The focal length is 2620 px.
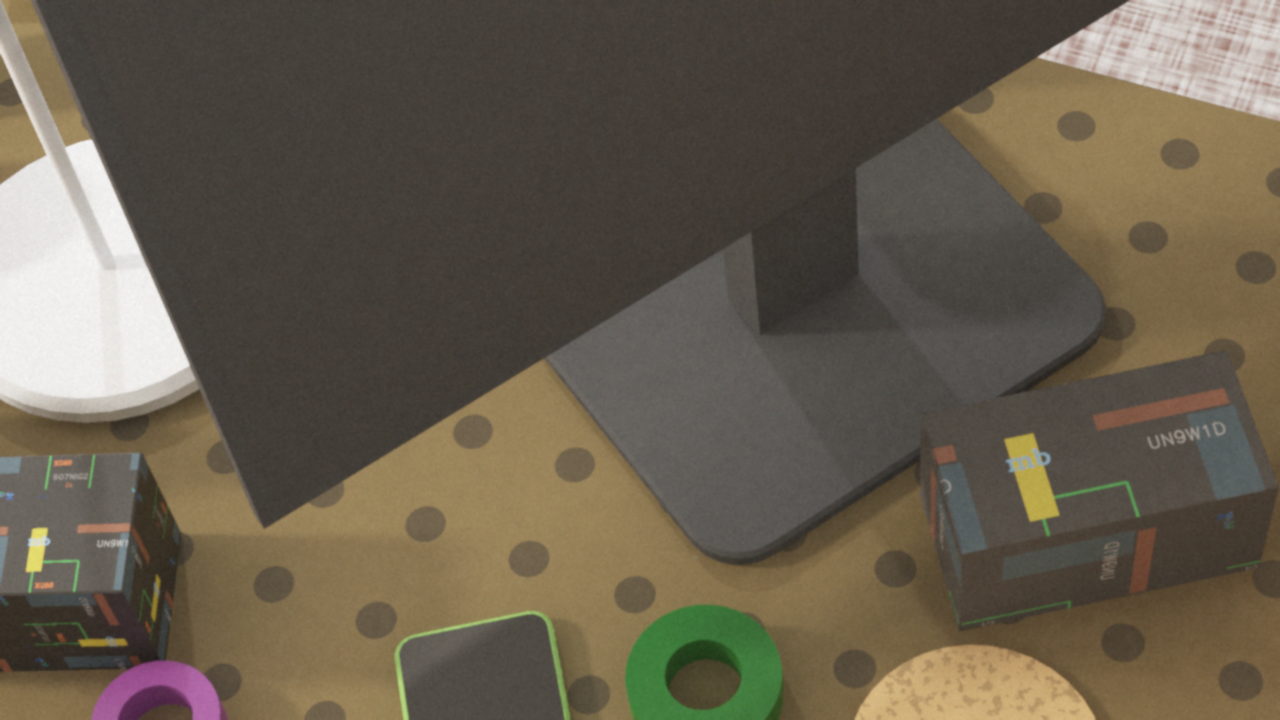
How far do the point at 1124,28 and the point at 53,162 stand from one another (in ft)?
3.642

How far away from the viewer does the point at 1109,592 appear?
1094mm

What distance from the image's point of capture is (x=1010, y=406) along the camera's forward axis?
1073 millimetres

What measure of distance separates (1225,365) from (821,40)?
22.0cm

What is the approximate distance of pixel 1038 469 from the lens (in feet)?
3.465

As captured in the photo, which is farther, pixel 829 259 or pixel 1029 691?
pixel 829 259

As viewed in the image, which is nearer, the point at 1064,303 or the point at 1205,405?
the point at 1205,405

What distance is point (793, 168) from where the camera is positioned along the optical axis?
1.070 metres

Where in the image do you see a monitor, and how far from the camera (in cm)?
(562, 195), 98.7 cm

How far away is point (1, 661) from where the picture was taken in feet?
3.667

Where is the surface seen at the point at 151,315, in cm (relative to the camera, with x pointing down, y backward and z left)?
(-2.0, -119.9, 22.4)

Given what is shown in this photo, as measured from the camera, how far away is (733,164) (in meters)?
1.041

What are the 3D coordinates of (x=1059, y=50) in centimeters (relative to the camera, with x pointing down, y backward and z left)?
(-24.0, -203.3, -32.6)

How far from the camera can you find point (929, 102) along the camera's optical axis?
1.096 meters

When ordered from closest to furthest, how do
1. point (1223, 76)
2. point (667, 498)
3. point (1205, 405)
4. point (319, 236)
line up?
point (319, 236), point (1205, 405), point (667, 498), point (1223, 76)

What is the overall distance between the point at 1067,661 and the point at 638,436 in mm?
210

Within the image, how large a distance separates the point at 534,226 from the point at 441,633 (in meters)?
0.210

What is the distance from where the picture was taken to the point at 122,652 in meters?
1.108
